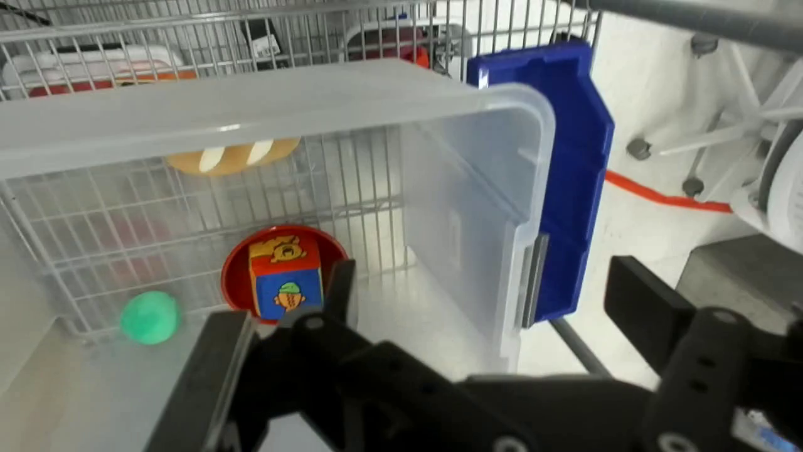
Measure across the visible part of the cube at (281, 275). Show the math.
True span ≈ 7.7 cm
Edge pixels: (251, 279), (320, 271)
Apparent span = √((320 − 251)² + (279 − 271)²) = 69 px
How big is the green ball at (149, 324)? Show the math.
True span ≈ 6.3 cm
Edge pixels: (149, 291), (149, 344)
Apparent span = 344 − 291 = 53 px
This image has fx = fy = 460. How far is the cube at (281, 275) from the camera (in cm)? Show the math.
Depth = focal length × true span / apparent span = 460 × 7.7 / 69 = 51.3 cm
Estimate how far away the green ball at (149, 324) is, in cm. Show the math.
Depth = focal length × true span / apparent span = 460 × 6.3 / 53 = 54.7 cm
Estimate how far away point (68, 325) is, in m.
0.583
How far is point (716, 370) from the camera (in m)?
0.089
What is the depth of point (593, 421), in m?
0.084
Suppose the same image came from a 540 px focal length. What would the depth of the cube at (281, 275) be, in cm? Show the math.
Depth = focal length × true span / apparent span = 540 × 7.7 / 69 = 60.3 cm
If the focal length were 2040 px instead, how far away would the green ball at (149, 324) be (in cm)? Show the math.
Depth = focal length × true span / apparent span = 2040 × 6.3 / 53 = 242.5 cm
